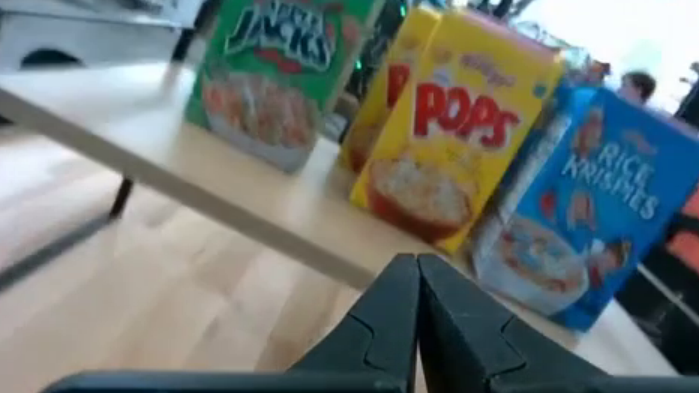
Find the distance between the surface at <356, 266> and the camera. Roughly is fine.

229 mm

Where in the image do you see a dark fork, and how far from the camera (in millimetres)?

not in the image

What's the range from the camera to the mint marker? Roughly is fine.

no mint marker visible

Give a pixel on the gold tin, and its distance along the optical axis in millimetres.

can't see any gold tin

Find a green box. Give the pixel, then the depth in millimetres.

<287, 47>, 273 mm

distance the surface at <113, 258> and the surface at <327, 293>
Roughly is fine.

194 mm

